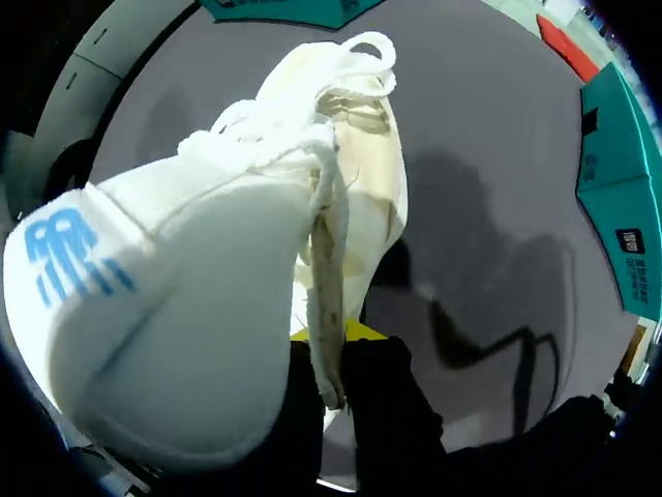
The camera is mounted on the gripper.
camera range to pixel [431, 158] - 18.8 cm
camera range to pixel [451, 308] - 18.3 cm
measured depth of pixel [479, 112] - 17.6 cm
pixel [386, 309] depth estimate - 19.4 cm
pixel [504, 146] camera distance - 17.1 cm
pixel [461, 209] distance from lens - 18.2 cm
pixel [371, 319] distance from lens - 19.7 cm
